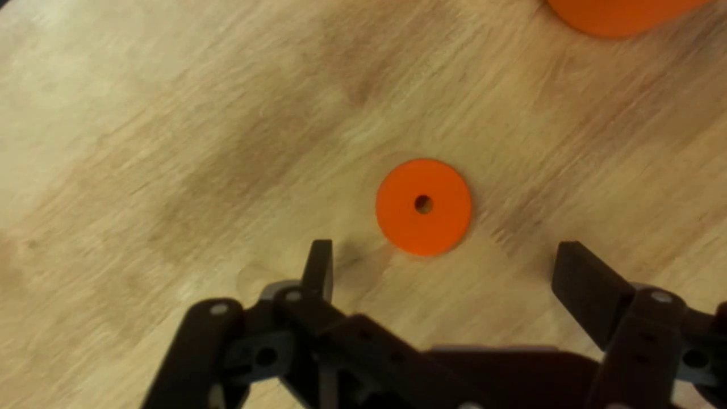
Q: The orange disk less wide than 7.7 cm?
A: yes
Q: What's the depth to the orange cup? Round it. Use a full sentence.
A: The camera sees the orange cup at a depth of 15 cm.
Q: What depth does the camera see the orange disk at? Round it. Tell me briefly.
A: The depth at the orange disk is 16 cm.
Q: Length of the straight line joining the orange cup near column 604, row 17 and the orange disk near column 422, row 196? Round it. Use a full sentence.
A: The distance of the orange cup near column 604, row 17 from the orange disk near column 422, row 196 is about 9 cm.
